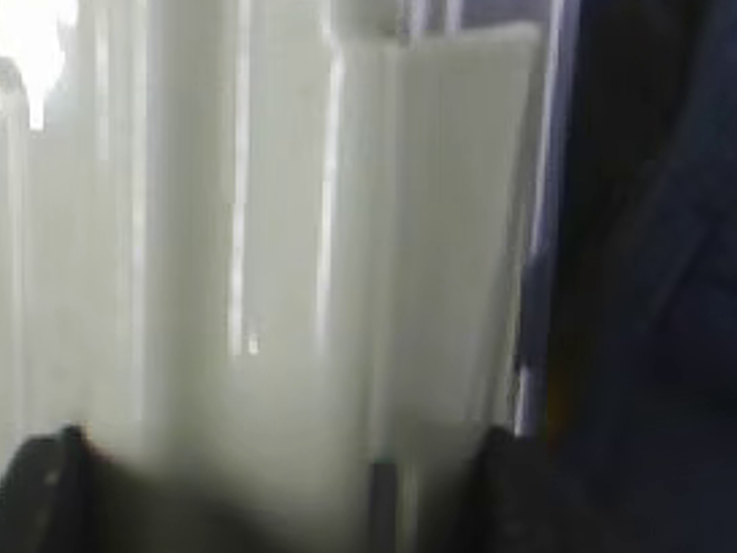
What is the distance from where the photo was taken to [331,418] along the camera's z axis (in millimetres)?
100

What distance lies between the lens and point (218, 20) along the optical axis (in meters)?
0.096

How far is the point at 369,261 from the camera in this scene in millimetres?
97

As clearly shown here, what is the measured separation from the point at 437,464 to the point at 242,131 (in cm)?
3.1

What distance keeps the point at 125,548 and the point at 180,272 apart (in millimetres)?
24

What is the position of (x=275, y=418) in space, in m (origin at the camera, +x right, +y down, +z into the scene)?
(-0.007, 0.011, 0.101)

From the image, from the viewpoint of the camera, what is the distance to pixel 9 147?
0.371ft

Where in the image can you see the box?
(101, 182)

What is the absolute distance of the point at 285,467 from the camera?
0.333 ft

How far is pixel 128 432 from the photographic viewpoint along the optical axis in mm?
105

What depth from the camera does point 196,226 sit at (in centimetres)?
9.9

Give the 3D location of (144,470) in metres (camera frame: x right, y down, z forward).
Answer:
(-0.018, 0.015, 0.105)

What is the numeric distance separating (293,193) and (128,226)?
14 millimetres

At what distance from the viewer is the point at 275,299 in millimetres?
99
